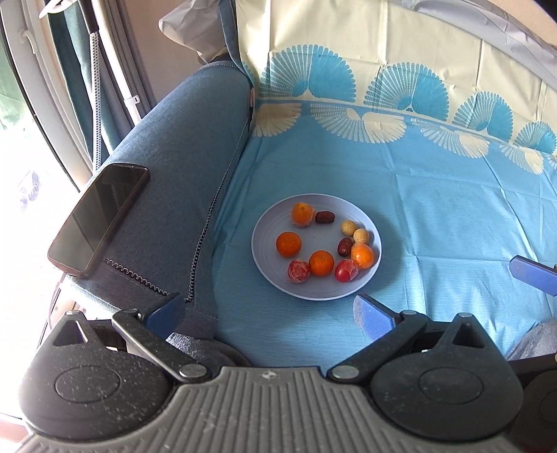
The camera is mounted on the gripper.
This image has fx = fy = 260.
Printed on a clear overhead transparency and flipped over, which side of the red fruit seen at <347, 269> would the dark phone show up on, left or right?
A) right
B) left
A
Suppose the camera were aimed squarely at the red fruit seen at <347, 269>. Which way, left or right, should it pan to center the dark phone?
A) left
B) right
A
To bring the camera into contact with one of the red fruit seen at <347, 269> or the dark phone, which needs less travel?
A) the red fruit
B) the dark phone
B
